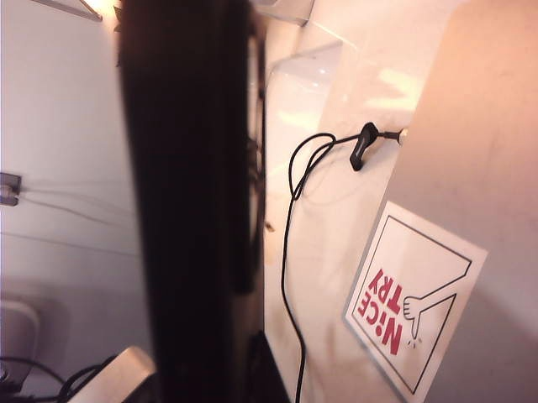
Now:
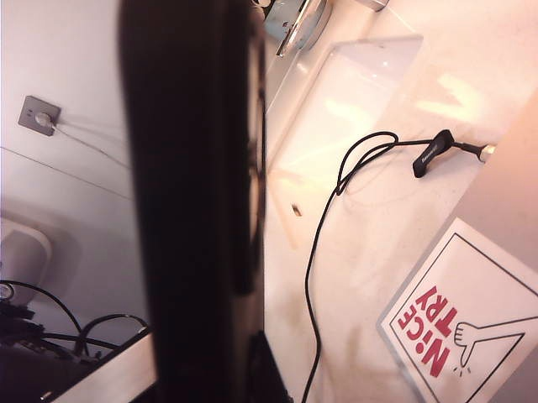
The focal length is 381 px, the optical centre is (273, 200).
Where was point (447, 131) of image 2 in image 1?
[371, 123]
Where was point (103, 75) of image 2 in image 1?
[57, 135]
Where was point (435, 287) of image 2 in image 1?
[381, 270]
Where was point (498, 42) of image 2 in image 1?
[399, 33]
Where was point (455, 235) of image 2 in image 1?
[389, 217]
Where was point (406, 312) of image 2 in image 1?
[363, 299]
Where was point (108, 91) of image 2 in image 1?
[65, 149]
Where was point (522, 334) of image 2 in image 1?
[454, 295]
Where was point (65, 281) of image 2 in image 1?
[58, 348]
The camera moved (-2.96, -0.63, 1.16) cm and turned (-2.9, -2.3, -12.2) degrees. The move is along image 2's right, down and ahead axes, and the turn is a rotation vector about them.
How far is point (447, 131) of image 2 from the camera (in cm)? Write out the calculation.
Match in image 1: (371, 123)
Lens distortion: small
Without the rotation = (371, 123) rotated by (2.9, 2.3, 12.2) degrees = (405, 127)
Parallax in x = 405 - 447 = -42 px
Pixels from centre = 405 - 273 = 132 px
Depth = (focal length * move right - pixels from centre * move ahead) / parallax = (381 * (-2.96) - 132 * 1.16) / (-42) = (-1127.76 - 153.12) / (-42) = -1280.88 / (-42) = 30.5 cm
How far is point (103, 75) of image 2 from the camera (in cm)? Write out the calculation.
Match in image 1: (57, 135)
Lens distortion: small
Without the rotation = (57, 135) rotated by (2.9, 2.3, 12.2) degrees = (94, 74)
Parallax in x = 94 - 103 = -9 px, too small to triangulate
Depth ~ 100.5 cm
